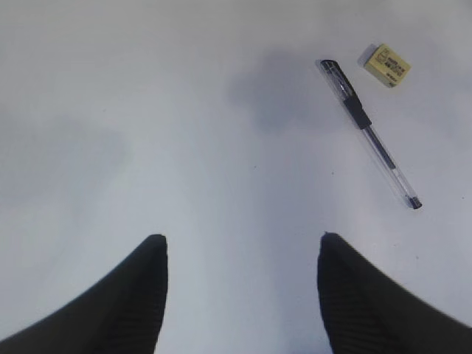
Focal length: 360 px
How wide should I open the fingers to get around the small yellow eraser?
3.2cm.
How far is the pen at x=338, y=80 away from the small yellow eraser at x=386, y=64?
4.2cm.
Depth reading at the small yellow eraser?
31.0cm.
